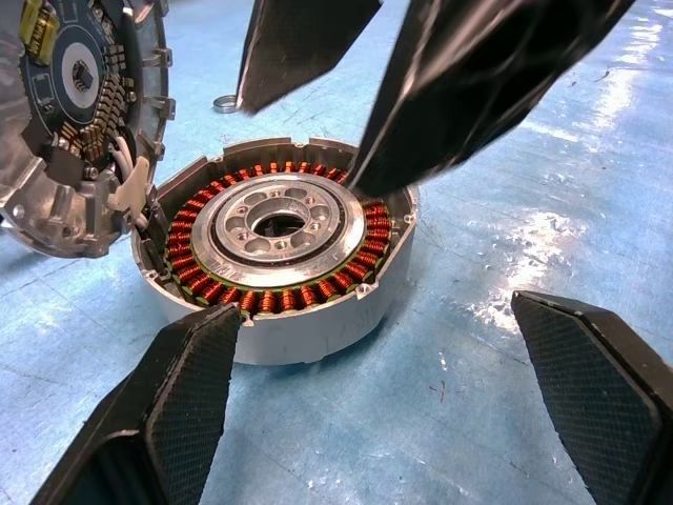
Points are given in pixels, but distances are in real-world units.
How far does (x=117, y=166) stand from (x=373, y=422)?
109 mm

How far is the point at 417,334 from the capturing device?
0.147 metres

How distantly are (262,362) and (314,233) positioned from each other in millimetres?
44

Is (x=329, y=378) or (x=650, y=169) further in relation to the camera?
(x=650, y=169)

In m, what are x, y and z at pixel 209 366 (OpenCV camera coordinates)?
(-0.026, 0.021, 0.082)

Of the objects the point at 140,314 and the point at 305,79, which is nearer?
the point at 305,79

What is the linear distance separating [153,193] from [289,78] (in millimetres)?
61

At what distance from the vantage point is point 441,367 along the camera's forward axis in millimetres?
138

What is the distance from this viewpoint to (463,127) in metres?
0.068

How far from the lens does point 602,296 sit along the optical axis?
0.161 meters

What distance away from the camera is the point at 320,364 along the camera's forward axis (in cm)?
13.7

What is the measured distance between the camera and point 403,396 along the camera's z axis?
0.130m

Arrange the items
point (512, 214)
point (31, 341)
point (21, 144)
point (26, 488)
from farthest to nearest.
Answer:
point (512, 214) → point (31, 341) → point (26, 488) → point (21, 144)

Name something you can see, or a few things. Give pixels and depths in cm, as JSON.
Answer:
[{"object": "motor housing", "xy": [277, 277], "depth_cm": 12.2}]

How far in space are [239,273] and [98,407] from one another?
2.50 inches

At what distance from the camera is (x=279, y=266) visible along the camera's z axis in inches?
4.94

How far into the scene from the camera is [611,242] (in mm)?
184

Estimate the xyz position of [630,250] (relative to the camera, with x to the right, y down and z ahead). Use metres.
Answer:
(0.127, -0.005, 0.180)
